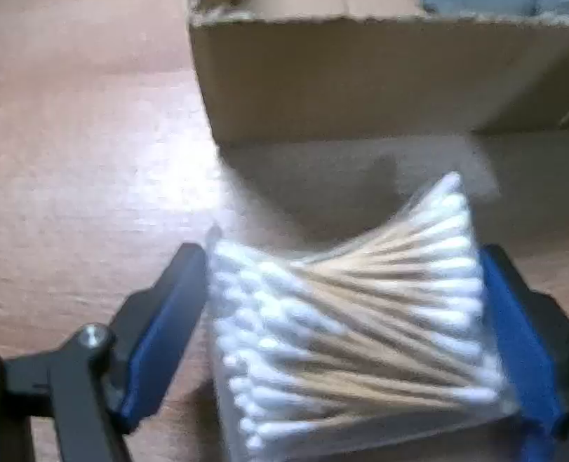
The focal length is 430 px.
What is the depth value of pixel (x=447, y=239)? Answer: Somewhere near 112 millimetres.
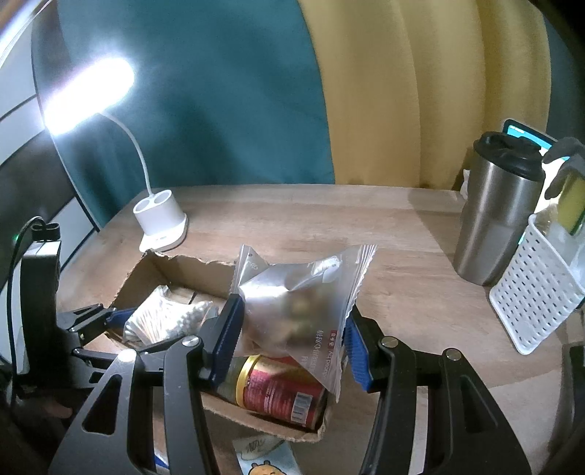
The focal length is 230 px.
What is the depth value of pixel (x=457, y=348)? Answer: Somewhere near 157 millimetres.
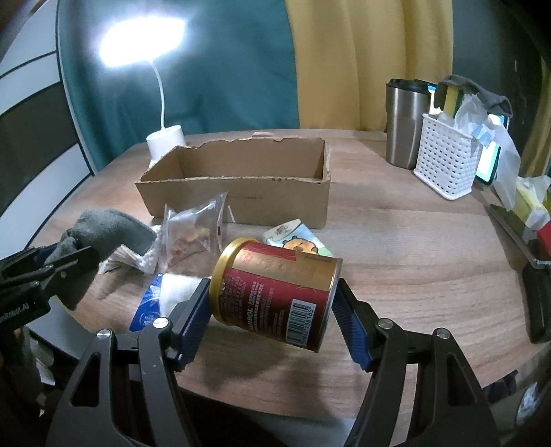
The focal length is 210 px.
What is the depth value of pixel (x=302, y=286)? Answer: Somewhere near 90 millimetres.
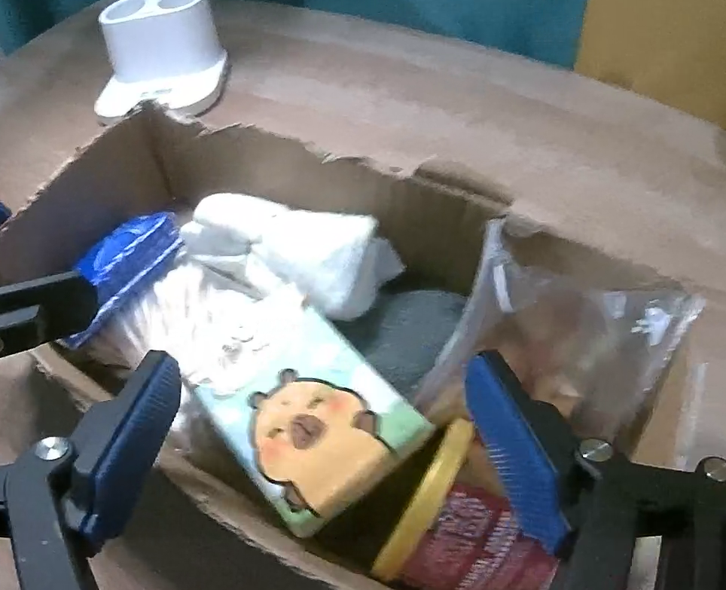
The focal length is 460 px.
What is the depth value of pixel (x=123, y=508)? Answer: Somewhere near 72 millimetres.
